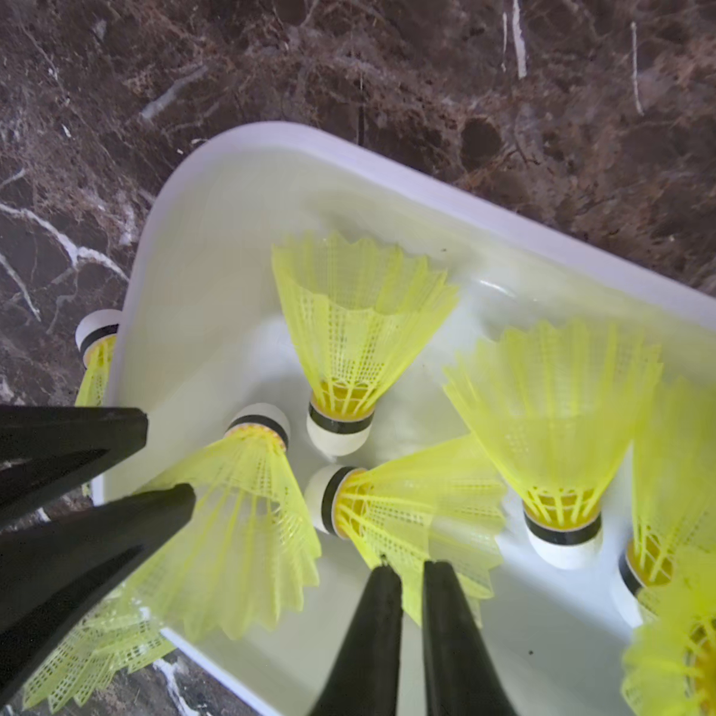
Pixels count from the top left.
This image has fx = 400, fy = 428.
Prompt: What is the projected distance from the fingertips to the shuttlecock at pixel [387, 311] along the approach direction?
Response: Close to 69 mm.

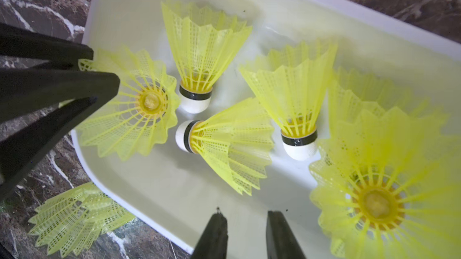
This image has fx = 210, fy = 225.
Prompt: What is the projected distance from the fingertips to the shuttlecock at pixel [206, 35] along the approach direction?
Response: Close to 80 mm.

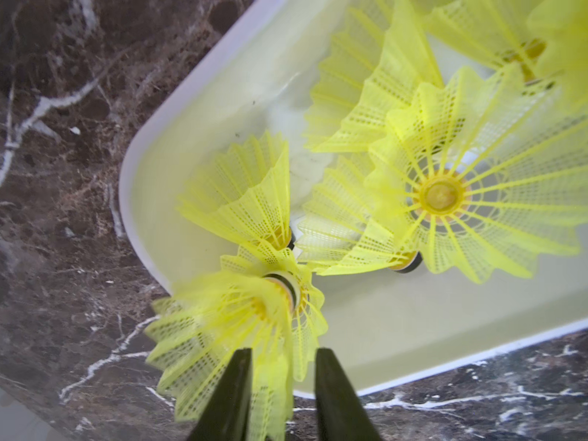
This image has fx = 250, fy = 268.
Prompt: What is the projected distance from the fingertips to the marble at pixel [54, 75] along the approach direction?
Response: Close to 111 mm.

